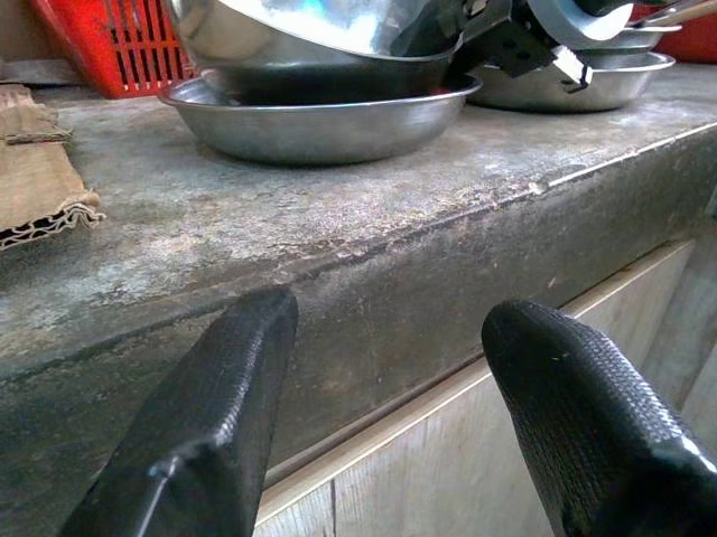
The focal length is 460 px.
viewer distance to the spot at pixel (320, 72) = 19.1 centimeters
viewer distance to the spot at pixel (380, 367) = 17.1 centimeters
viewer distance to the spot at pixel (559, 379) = 7.0 centimeters
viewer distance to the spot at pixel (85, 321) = 10.9 centimeters
